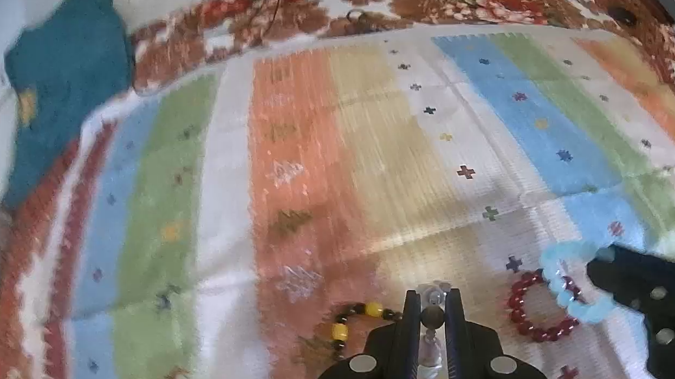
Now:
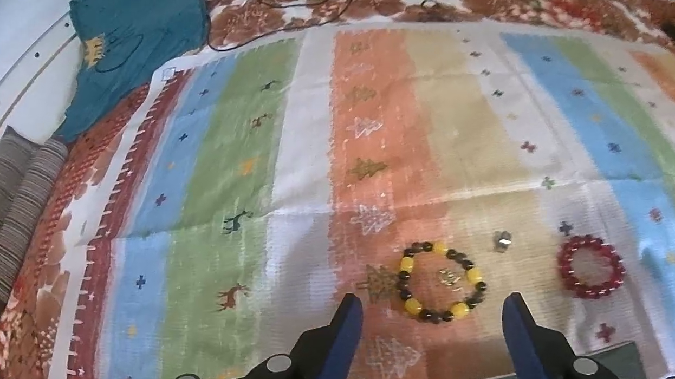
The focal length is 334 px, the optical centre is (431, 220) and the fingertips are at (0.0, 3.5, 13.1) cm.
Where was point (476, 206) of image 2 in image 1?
[410, 252]
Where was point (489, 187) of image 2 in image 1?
[423, 228]
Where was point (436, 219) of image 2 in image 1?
[367, 274]
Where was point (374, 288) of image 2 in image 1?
[309, 362]
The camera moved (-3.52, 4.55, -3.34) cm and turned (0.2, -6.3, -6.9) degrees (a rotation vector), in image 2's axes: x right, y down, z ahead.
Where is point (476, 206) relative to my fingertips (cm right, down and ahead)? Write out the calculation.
Match in image 1: (410, 252)
Lens distortion: small
Without the rotation = (410, 252) rotated by (-0.2, 6.3, 6.9) degrees = (443, 253)
Parallax in y = 253 - 206 = 47 px
Pixels from centre = 253 - 220 = 33 px
Depth = (focal length * move down - pixels from centre * move ahead) / parallax = (334 * 4.55 - 33 * (-3.34)) / 47 = (1519.7 - (-110.22)) / 47 = 1629.92 / 47 = 34.7 cm
Right of the camera = (x - centre x) * depth / focal length = (476 - 431) * 34.7 / 334 = 4.7 cm
Down from the camera = (y - centre y) * depth / focal length = (206 - 220) * 34.7 / 334 = -1.5 cm
From the fingertips = (right, down, depth) - fingertips = (4.7, -1.5, 34.7) - (0.0, 3.5, 13.1) = (4.7, -5.0, 21.6) cm
Between the fingers? no
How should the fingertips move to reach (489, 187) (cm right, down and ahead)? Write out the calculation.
Match in image 1: (423, 228)
Lens distortion: small
Without the rotation = (423, 228) rotated by (-0.2, 6.3, 6.9) degrees = (459, 230)
Parallax in y = 230 - 187 = 43 px
Pixels from centre = 230 - 220 = 10 px
Depth = (focal length * move down - pixels from centre * move ahead) / parallax = (334 * 4.55 - 10 * (-3.34)) / 43 = (1519.7 - (-33.4)) / 43 = 1553.1 / 43 = 36.1 cm
Right of the camera ~ 6.3 cm
Down from the camera ~ -3.7 cm
From the fingertips = (right, down, depth) - fingertips = (6.3, -3.7, 36.1) - (0.0, 3.5, 13.1) = (6.3, -7.2, 23.0) cm
Between the fingers? no
